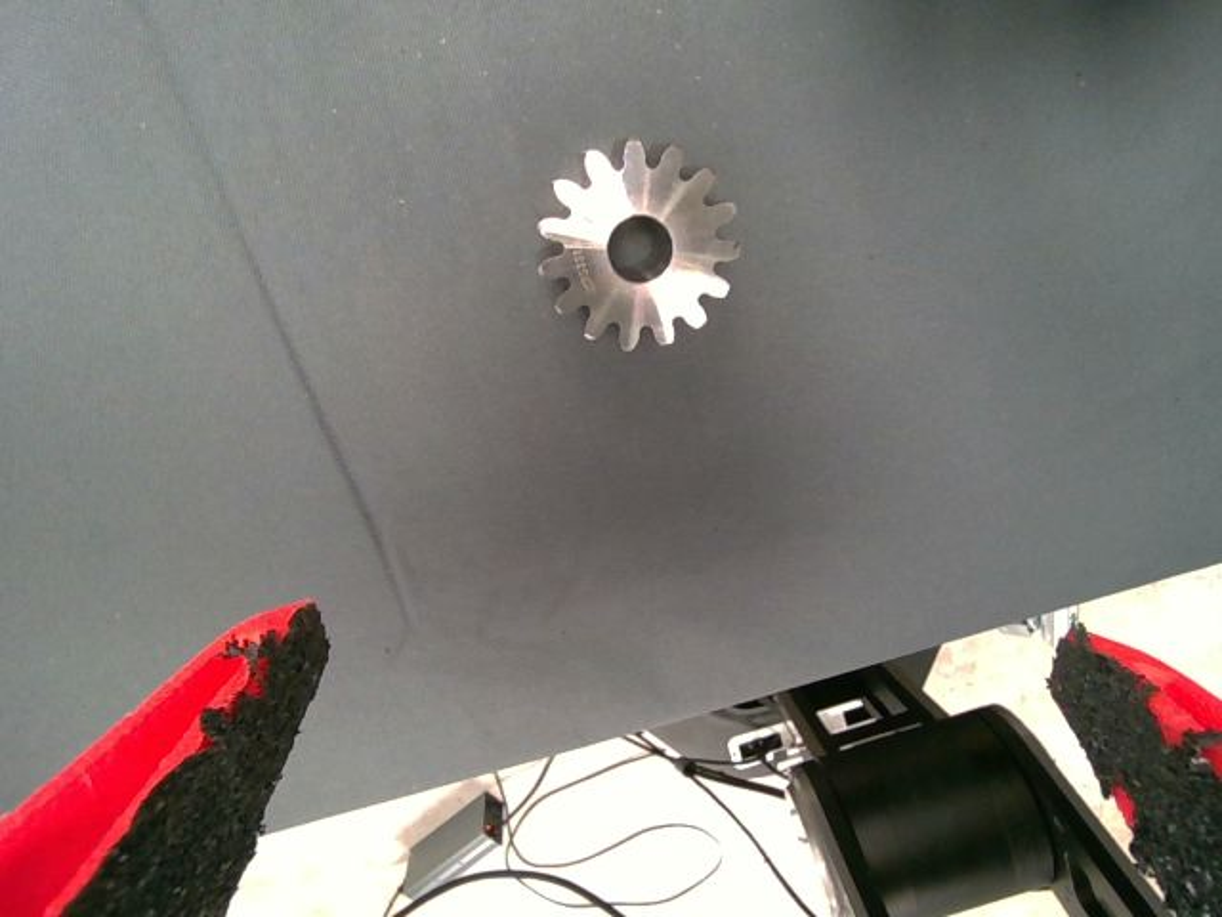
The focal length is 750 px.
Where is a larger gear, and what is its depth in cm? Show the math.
Pixel: (638, 243)
Edge pixels: (629, 142), (645, 325)
Apparent size = sqrt((645 - 629)^2 + (325 - 142)^2) = 184 px
Actual size: about 4.5 cm
Distance = focal length * actual size / apparent size = 750 * 4.5 / 184 = 18.3 cm
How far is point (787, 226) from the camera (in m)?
0.22
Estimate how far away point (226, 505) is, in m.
0.23
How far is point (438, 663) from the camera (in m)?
0.27
